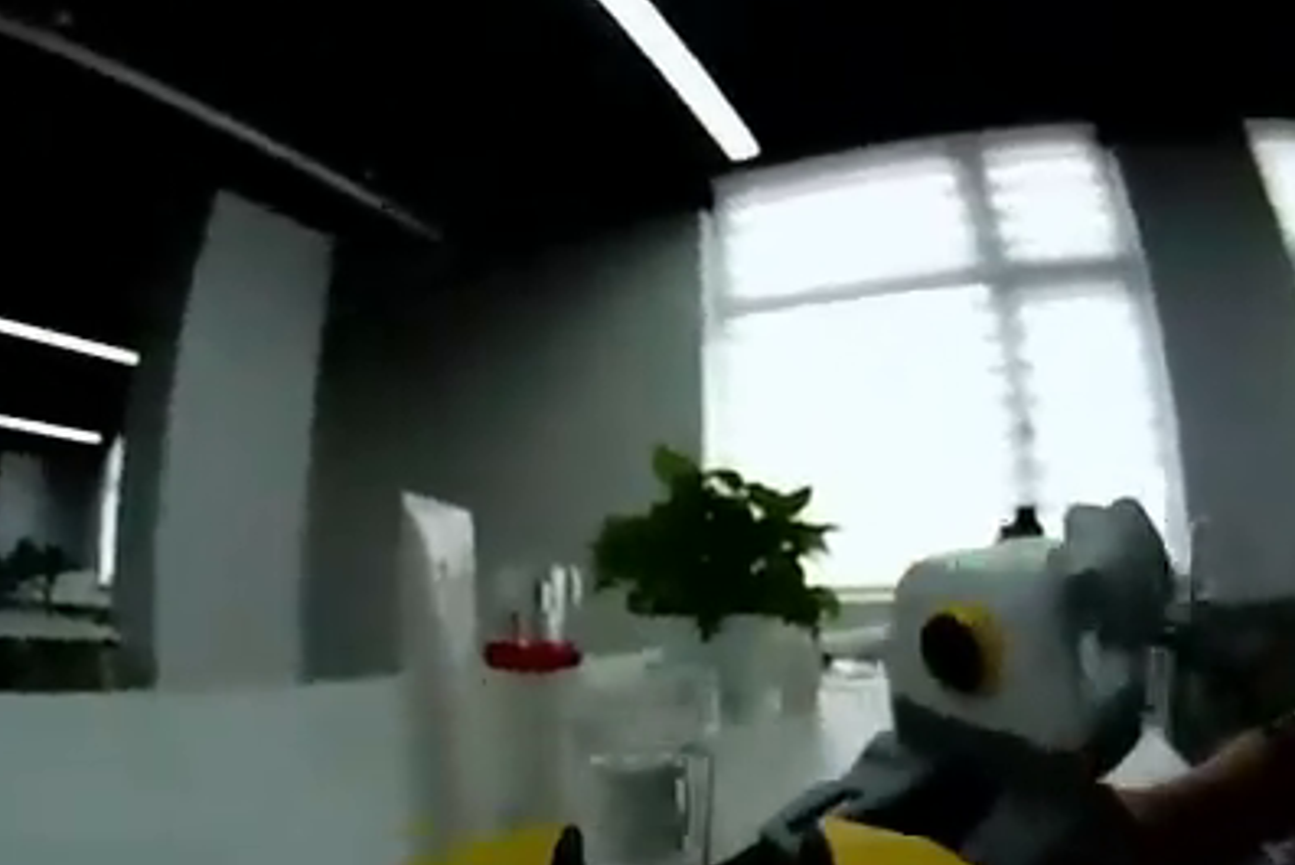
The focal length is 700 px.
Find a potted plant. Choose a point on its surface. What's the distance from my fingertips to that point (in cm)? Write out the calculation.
Where the fingertips would meet: at (664, 778), depth ≈ 12.4 cm
Potted plant: at (719, 553), depth ≈ 99.8 cm
Ahead = object depth - fingertip depth = 99.8 - 12.4 = 87.4 cm
Right of the fingertips ≈ 6.2 cm
Down from the fingertips ≈ 1.2 cm
Straight-line distance = √(ahead² + right² + down²) = √(87.4² + 6.2² + 1.2²) = 87.6 cm
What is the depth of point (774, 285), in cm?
272.7
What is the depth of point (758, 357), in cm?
272.1
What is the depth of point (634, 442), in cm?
288.3
